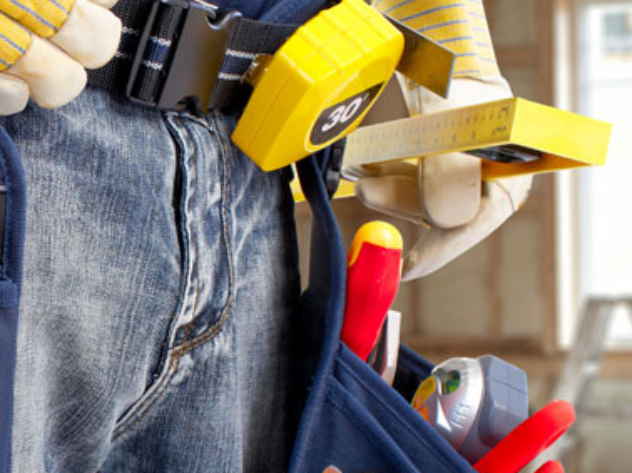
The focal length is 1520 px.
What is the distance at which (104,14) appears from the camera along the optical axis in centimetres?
79

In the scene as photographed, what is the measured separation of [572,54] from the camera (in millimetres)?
8139

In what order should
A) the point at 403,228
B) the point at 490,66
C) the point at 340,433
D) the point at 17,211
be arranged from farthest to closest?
the point at 403,228 → the point at 490,66 → the point at 340,433 → the point at 17,211

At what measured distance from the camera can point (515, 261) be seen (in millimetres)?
8099

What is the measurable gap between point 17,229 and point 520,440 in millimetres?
352

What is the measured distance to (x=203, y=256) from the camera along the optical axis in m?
0.85

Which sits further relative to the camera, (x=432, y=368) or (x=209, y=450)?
(x=432, y=368)

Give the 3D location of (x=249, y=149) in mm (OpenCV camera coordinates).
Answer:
(-38, -50, 893)

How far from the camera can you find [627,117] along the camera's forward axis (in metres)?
8.17

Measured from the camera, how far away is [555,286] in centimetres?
797

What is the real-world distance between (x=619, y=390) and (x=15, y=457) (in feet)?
24.1

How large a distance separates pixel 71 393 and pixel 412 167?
0.37 metres

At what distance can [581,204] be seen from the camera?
826 cm

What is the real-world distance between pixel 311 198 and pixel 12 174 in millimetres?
259

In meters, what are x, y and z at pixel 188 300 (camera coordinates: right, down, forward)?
(-0.07, 0.03, 0.83)

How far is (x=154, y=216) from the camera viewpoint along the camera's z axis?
826mm

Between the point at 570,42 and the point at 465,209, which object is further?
the point at 570,42

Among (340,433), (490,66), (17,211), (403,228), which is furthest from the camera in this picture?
(403,228)

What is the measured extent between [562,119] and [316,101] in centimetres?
17

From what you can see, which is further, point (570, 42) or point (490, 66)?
point (570, 42)

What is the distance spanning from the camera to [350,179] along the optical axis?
1.09 m

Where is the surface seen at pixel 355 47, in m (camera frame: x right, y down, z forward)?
(0.02, -0.11, 0.89)

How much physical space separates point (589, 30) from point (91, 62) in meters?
7.63
